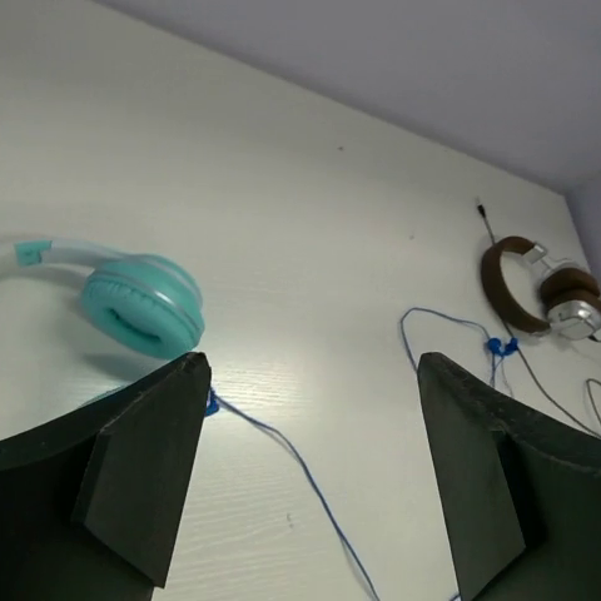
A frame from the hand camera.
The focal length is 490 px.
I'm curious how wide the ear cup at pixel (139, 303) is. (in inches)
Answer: Looks like 3.3 in.
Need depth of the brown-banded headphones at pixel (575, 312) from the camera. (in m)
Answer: The depth is 0.706 m.
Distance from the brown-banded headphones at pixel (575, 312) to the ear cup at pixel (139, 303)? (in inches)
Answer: 24.1 in
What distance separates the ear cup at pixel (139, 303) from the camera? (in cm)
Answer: About 33.3 cm from the camera.
